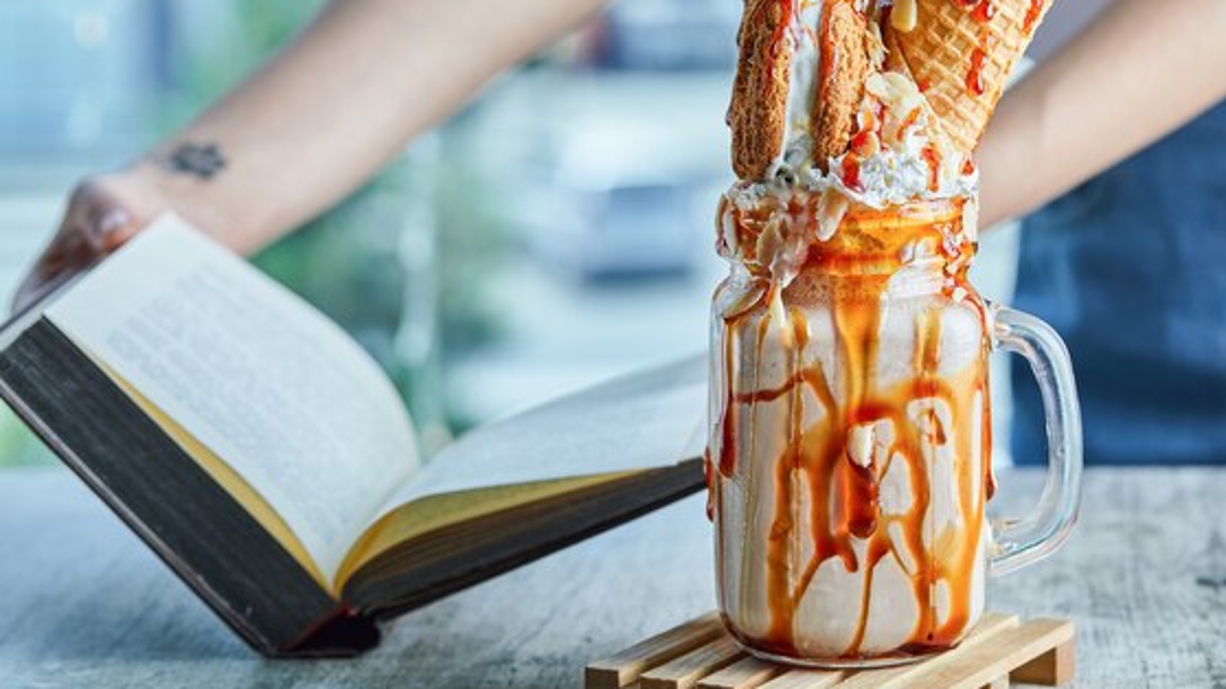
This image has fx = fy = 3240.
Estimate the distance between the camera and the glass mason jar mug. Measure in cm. 94.4 centimeters.
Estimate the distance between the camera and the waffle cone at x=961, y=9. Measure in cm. 94.1 centimeters.
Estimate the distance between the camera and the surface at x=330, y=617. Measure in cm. 107.2 centimeters.
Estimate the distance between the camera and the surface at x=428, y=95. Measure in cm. 133.7 centimeters.
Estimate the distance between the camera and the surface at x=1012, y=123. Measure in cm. 111.3 centimeters.
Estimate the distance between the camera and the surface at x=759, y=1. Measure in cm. 92.9 centimeters.
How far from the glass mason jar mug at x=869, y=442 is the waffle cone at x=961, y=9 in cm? 12.8 centimeters.
